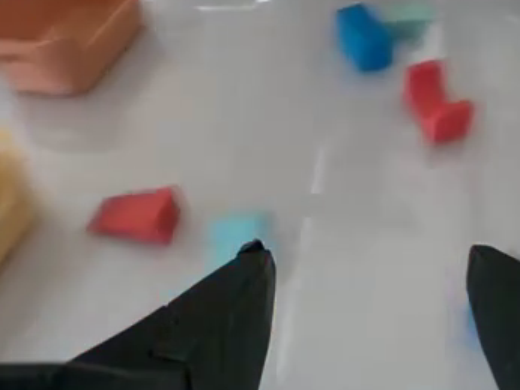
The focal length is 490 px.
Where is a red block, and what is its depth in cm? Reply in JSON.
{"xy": [137, 218], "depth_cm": 30.5}
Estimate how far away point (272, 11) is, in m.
0.490
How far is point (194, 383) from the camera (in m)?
0.060
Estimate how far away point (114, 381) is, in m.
0.042
